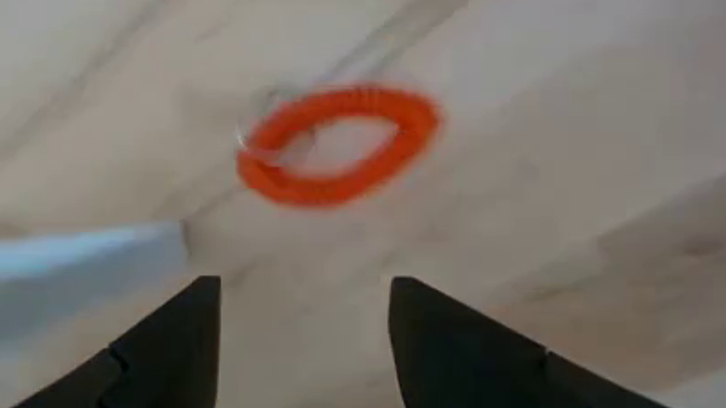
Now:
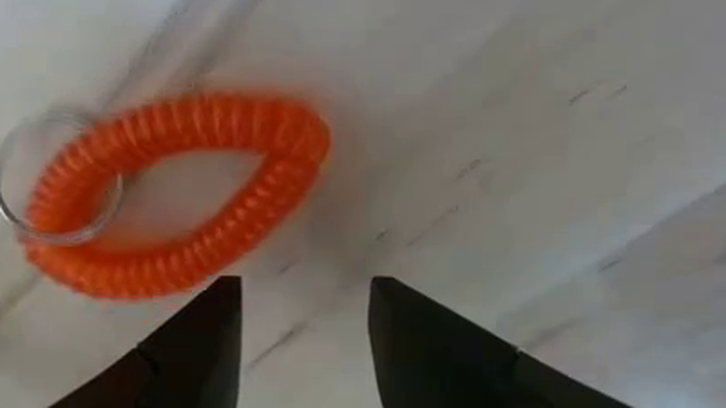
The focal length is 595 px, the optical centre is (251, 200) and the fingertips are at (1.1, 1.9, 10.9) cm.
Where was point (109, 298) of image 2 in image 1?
[284, 204]
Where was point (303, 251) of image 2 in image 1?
[407, 194]
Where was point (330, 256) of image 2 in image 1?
[424, 201]
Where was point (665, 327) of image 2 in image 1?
[644, 297]
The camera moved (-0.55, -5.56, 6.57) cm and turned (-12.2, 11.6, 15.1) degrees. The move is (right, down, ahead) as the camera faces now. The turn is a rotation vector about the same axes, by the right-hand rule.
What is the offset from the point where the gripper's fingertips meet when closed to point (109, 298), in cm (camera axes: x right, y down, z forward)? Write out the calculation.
Same point in image 1: (284, 204)
Lens distortion: small
Corrected for the turn = (284, 204) rotated by (12.2, -11.6, -15.1) degrees = (146, 83)
Disparity in y = 83 - 298 = -215 px
Pixels from centre = 83 - 200 = -117 px
Depth = (focal length * move down - pixels from centre * move ahead) / disparity = (595 * (-5.56) - (-117) * 6.57) / (-215) = (-3308.2 - (-768.69)) / (-215) = -2539.51 / (-215) = 11.8 cm
Right of the camera = (x - centre x) * depth / focal length = (109 - 251) * 11.8 / 595 = -2.8 cm
Down from the camera = (y - centre y) * depth / focal length = (298 - 200) * 11.8 / 595 = 1.9 cm
From the fingertips = (right, down, depth) - fingertips = (-2.8, 1.9, 11.8) - (1.1, 1.9, 10.9) = (-3.9, 0.0, 0.9) cm
Between the fingers? maybe
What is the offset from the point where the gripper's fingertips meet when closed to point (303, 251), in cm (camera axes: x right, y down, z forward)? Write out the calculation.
Same point in image 1: (407, 194)
Lens distortion: small
Corrected for the turn = (407, 194) rotated by (12.2, -11.6, -15.1) degrees = (263, 43)
Disparity in y = 43 - 251 = -208 px
Pixels from centre = 43 - 200 = -157 px
Depth = (focal length * move down - pixels from centre * move ahead) / disparity = (595 * (-5.56) - (-157) * 6.57) / (-208) = (-3308.2 - (-1031.49)) / (-208) = -2276.71 / (-208) = 10.9 cm
Right of the camera = (x - centre x) * depth / focal length = (303 - 251) * 10.9 / 595 = 1.0 cm
Down from the camera = (y - centre y) * depth / focal length = (251 - 200) * 10.9 / 595 = 0.9 cm
From the fingertips = (right, down, depth) - fingertips = (1.0, 0.9, 10.9) - (1.1, 1.9, 10.9) = (-0.1, -1.0, 0.0) cm
Between the fingers? yes
